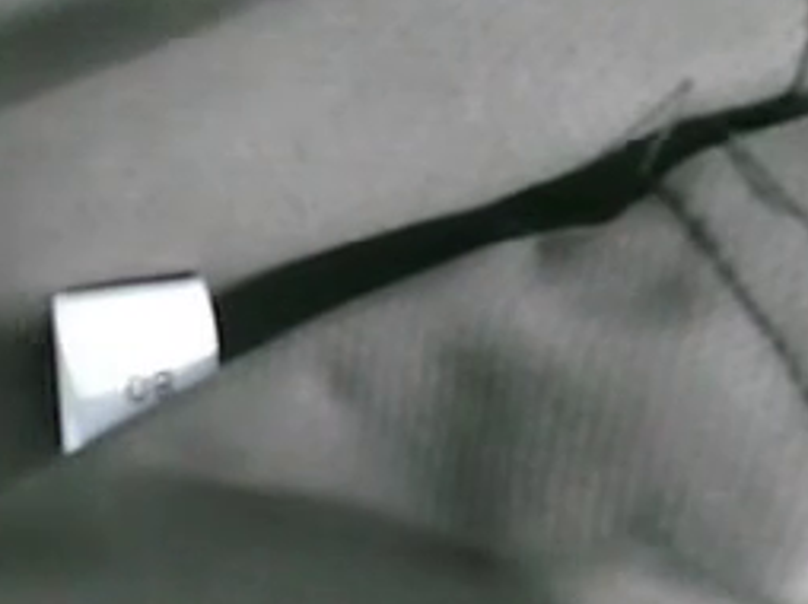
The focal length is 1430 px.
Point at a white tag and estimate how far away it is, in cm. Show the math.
Position in the image: (132, 363)
Edge pixels: (55, 371), (216, 356)
Span in pixels = √((216 − 55)² + (371 − 356)²) = 162 px
Actual span ≈ 1.5 cm
Distance from the camera = focal length × actual span / span in pixels = 1430 × 1.5 / 162 = 13.2 cm
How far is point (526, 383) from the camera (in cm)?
12.8
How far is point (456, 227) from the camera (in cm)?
13.3
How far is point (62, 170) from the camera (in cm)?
12.9
